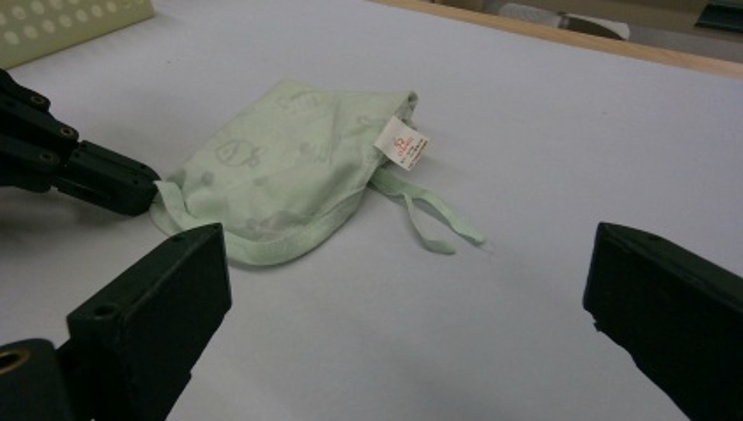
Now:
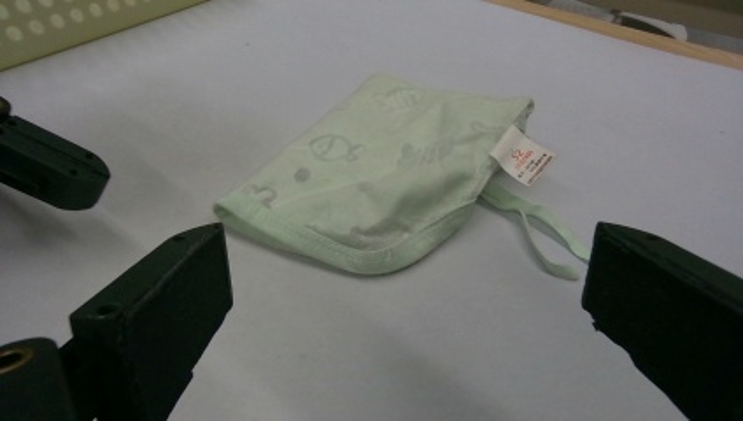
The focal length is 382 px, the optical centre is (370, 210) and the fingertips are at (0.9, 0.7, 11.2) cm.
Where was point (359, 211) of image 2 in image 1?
[257, 207]
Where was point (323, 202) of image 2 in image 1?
[225, 202]
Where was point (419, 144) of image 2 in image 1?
[315, 142]
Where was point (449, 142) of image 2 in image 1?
[337, 137]
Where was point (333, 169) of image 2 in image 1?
[236, 171]
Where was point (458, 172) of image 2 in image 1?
[346, 163]
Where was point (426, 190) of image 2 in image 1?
[317, 182]
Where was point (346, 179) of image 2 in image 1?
[247, 180]
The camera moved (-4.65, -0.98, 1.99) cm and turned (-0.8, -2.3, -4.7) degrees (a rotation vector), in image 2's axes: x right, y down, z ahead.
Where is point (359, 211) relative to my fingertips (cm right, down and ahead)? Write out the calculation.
Same point in image 1: (257, 207)
Lens distortion: small
With the camera's turn undone = (257, 207) rotated by (0.8, 2.3, 4.7) degrees = (274, 193)
Shift in x = 274 - 359 = -85 px
Pixels from centre = 274 - 370 = -96 px
Depth = (focal length * move right - pixels from centre * move ahead) / shift = (382 * (-4.65) - (-96) * 1.99) / (-85) = (-1776.3 - (-191.04)) / (-85) = -1585.26 / (-85) = 18.7 cm
Right of the camera = (x - centre x) * depth / focal length = (359 - 370) * 18.7 / 382 = -0.5 cm
Down from the camera = (y - centre y) * depth / focal length = (211 - 210) * 18.7 / 382 = 0.0 cm
Offset = (right, down, depth) - fingertips = (-0.5, 0.0, 18.7) - (0.9, 0.7, 11.2) = (-1.4, -0.7, 7.5) cm
Would closing now pinch that exact spot? no
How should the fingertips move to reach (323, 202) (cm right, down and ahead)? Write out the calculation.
Same point in image 1: (225, 202)
Lens distortion: small
With the camera's turn undone = (225, 202) rotated by (0.8, 2.3, 4.7) degrees = (244, 186)
Shift in x = 244 - 323 = -79 px
Pixels from centre = 244 - 370 = -126 px
Depth = (focal length * move right - pixels from centre * move ahead) / shift = (382 * (-4.65) - (-126) * 1.99) / (-79) = (-1776.3 - (-250.74)) / (-79) = -1525.56 / (-79) = 19.3 cm
Right of the camera = (x - centre x) * depth / focal length = (323 - 370) * 19.3 / 382 = -2.4 cm
Down from the camera = (y - centre y) * depth / focal length = (202 - 210) * 19.3 / 382 = -0.4 cm
Offset = (right, down, depth) - fingertips = (-2.4, -0.4, 19.3) - (0.9, 0.7, 11.2) = (-3.3, -1.1, 8.1) cm
Would closing now pinch that exact spot? no
